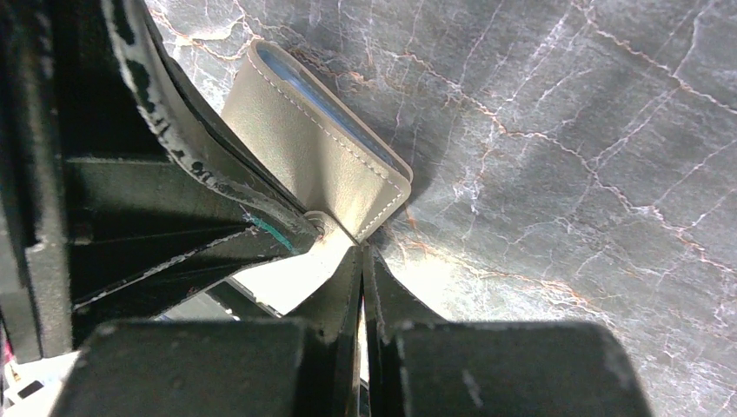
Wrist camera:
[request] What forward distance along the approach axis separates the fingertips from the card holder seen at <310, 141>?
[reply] Roughly 2.1 centimetres ahead of the tips.
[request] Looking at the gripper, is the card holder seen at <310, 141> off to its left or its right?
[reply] My answer: left.
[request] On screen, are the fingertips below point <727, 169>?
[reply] Yes.
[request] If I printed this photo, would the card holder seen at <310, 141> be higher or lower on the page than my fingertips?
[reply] The card holder seen at <310, 141> is higher in the photo.
